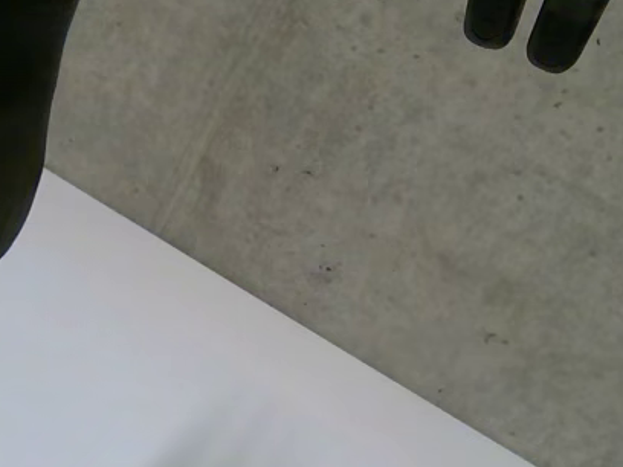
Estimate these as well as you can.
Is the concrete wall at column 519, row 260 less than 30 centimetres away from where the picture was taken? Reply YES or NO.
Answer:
NO.
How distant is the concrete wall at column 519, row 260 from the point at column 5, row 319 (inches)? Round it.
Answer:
20
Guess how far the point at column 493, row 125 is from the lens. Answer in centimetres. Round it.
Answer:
65
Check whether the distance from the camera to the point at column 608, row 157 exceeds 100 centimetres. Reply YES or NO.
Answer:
NO.
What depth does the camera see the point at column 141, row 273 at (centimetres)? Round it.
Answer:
66
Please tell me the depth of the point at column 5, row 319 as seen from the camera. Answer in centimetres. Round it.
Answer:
47
